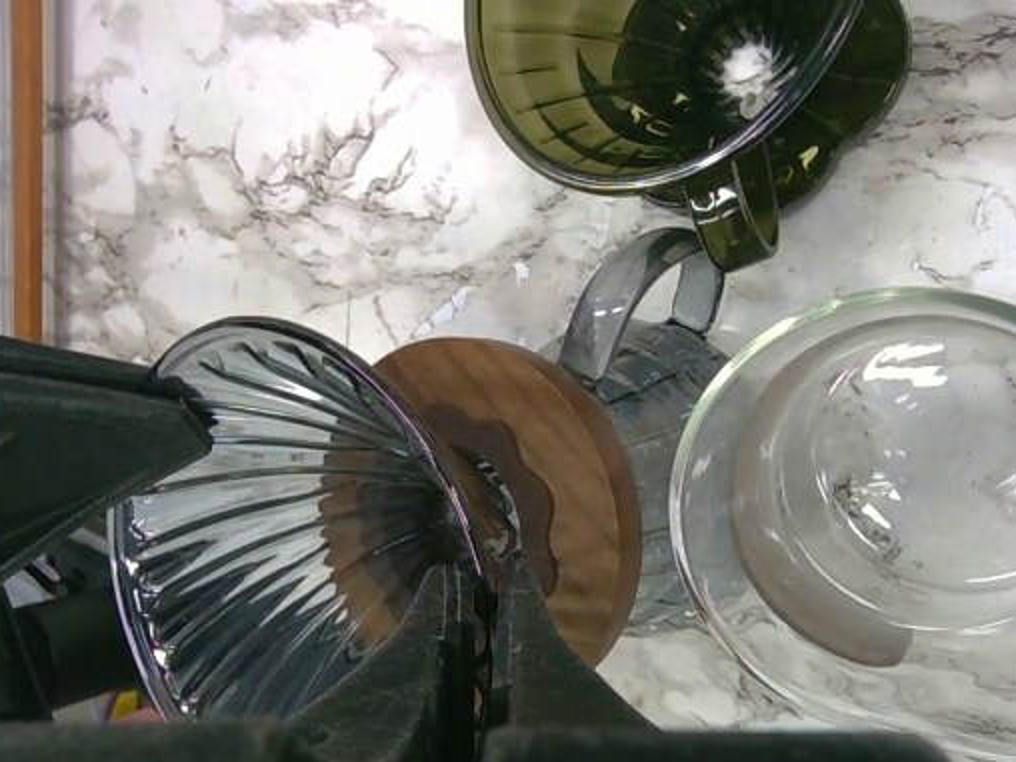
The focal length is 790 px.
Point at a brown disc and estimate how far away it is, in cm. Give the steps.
Pixel: (497, 401)
Endpoints: (453, 338), (633, 595)
Span in the image = sqrt((633 - 453)^2 + (595 - 338)^2) = 314 px
Actual span ≈ 7.7 cm
Distance = focal length * actual span / span in the image = 790 * 7.7 / 314 = 19.4 cm
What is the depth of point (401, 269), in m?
0.341
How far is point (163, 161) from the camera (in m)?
0.423
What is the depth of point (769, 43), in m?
0.246
